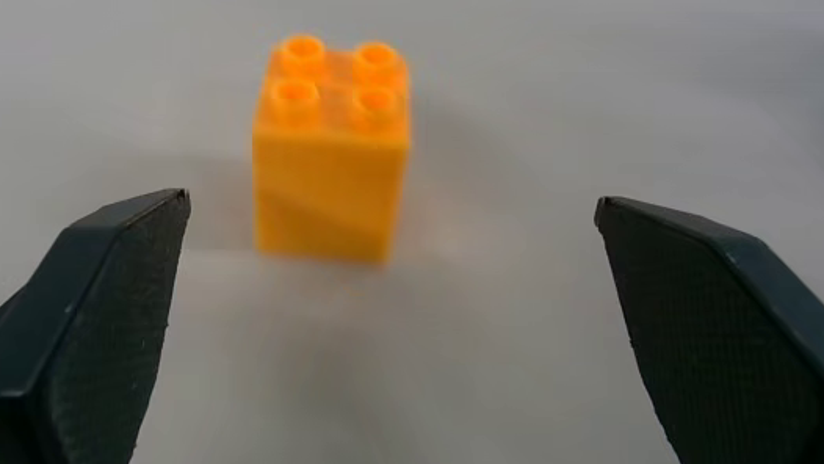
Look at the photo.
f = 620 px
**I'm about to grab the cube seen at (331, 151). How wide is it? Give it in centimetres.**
3.3

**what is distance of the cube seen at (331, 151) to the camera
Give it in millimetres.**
133

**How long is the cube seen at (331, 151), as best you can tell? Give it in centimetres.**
5.2

